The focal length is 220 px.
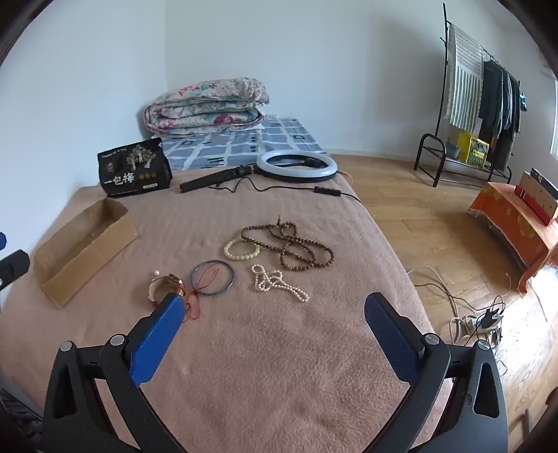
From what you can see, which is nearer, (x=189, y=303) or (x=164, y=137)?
(x=189, y=303)

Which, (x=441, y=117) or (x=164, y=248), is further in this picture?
(x=441, y=117)

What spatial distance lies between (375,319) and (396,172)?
177.6 centimetres

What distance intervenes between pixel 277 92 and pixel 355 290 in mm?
1588

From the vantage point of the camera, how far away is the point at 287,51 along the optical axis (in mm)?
1175

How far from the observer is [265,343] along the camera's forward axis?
0.241 meters

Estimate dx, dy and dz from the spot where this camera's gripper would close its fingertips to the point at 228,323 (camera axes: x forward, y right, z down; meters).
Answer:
(0.133, -0.062, 0.086)

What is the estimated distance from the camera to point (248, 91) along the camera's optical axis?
962 millimetres

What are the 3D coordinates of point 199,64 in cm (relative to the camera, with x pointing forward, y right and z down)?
(118.1, -56.8, -125.9)

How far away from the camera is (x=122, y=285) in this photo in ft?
0.967

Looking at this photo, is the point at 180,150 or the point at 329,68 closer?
the point at 180,150

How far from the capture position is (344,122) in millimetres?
1559

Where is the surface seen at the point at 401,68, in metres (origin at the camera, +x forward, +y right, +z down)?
(1.185, 1.088, -1.399)

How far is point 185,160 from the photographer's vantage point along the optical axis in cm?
77.0

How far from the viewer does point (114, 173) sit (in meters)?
0.496

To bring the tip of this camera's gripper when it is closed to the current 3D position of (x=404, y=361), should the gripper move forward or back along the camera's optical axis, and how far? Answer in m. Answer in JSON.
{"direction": "back", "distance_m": 0.068}

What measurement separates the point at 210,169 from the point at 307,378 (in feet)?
2.037

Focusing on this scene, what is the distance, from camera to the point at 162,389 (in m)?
0.180

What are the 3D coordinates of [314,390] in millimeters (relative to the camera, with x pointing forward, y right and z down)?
(192, 45, 181)

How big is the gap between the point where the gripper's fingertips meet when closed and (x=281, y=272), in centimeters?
20.2

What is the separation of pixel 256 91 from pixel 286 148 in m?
0.451

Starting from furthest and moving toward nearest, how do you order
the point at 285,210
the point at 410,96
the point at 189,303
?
the point at 410,96 > the point at 285,210 > the point at 189,303

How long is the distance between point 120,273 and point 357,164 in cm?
169.2

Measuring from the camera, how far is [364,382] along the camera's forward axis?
19.4 cm

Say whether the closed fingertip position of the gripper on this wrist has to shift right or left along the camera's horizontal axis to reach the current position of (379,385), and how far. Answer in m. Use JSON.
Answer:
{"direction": "right", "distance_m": 0.125}

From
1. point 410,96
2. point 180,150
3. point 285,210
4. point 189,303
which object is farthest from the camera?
point 410,96

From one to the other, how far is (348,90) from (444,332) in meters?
1.717
